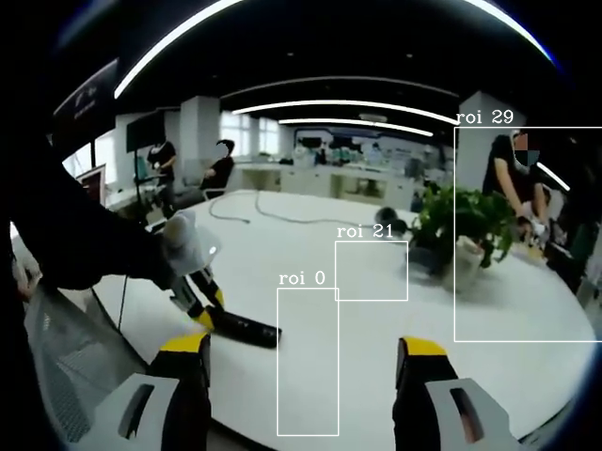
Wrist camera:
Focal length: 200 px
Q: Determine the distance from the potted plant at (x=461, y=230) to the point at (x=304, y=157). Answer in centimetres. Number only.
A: 281.6
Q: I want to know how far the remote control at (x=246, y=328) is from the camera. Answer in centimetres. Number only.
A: 29.4
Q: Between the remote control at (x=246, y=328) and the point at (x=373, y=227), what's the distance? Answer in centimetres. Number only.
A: 64.4
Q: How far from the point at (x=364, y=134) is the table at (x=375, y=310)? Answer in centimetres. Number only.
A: 471.8
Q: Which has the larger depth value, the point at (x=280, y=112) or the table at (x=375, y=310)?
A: point at (x=280, y=112)
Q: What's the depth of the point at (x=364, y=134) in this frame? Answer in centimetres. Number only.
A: 402.6
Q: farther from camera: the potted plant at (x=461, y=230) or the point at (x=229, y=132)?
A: point at (x=229, y=132)
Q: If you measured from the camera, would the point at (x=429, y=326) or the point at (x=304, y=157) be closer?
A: point at (x=429, y=326)
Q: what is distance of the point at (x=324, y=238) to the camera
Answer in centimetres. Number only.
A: 66.8
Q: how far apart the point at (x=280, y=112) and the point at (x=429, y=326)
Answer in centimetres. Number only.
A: 550.0
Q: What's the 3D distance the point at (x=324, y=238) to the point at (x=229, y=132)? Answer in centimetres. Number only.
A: 448.6
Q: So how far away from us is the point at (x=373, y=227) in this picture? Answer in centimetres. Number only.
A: 77.2
